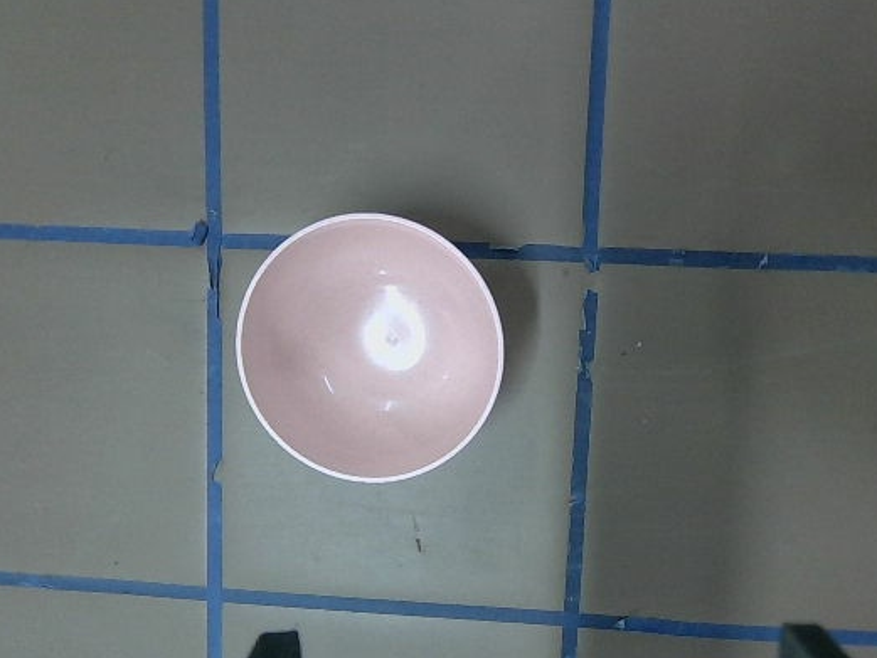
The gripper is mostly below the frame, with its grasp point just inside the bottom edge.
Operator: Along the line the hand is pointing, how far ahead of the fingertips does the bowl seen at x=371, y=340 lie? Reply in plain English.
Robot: 33.8 cm more.
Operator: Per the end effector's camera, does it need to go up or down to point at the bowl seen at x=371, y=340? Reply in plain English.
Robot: Move the hand up.
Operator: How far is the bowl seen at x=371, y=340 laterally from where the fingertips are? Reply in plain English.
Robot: Probably 7.8 cm to the left.
